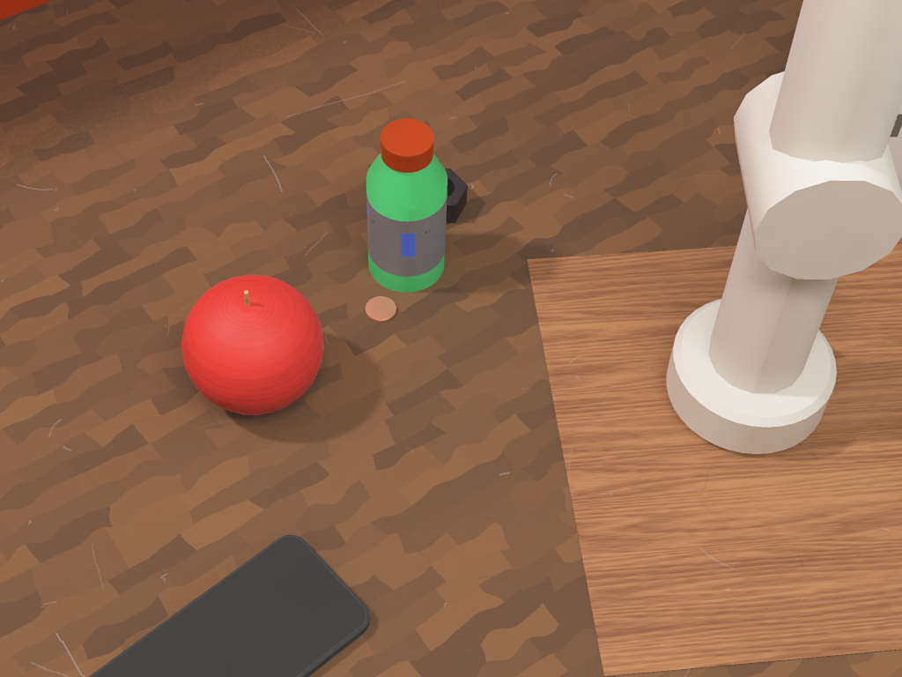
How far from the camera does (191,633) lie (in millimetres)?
720

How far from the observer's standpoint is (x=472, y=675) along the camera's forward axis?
72.0 centimetres

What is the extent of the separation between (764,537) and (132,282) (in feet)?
1.321

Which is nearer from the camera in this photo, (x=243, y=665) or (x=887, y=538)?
(x=243, y=665)

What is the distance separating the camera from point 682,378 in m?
0.796

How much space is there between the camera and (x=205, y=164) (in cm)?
93.1

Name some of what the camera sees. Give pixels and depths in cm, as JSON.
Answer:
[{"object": "coin", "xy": [380, 308], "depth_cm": 85.9}]

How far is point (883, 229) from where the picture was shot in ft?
2.176

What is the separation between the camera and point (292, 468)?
79.1 cm

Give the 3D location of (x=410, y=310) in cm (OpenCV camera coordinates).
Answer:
(-2.4, -1.7, 86.2)

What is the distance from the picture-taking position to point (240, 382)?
763 millimetres

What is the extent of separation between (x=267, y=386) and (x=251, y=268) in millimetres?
133

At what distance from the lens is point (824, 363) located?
802mm

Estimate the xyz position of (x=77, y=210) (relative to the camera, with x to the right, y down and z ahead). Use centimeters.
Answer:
(-23.7, -8.1, 90.4)

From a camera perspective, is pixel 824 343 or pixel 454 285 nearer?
pixel 824 343

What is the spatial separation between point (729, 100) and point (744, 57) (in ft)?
0.153

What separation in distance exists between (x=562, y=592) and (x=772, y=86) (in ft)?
0.918

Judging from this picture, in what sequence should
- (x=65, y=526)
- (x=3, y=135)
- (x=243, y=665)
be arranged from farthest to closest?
1. (x=3, y=135)
2. (x=65, y=526)
3. (x=243, y=665)
